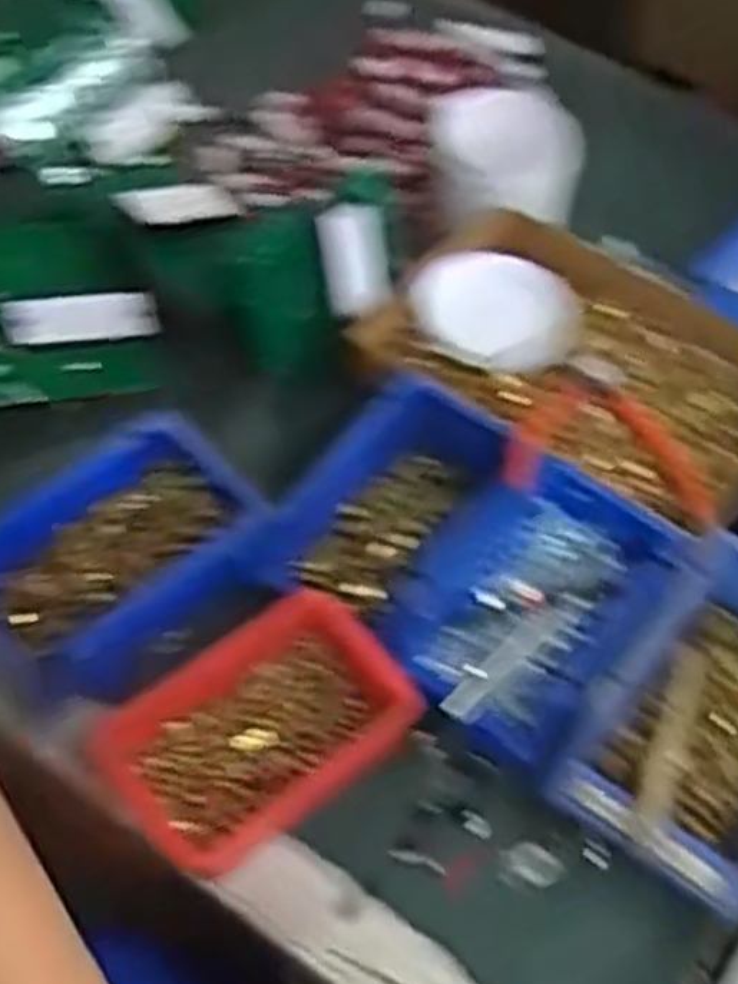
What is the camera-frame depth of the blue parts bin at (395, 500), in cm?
66.4
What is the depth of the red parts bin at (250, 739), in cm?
60.3
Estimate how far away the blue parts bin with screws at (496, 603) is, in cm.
64.4
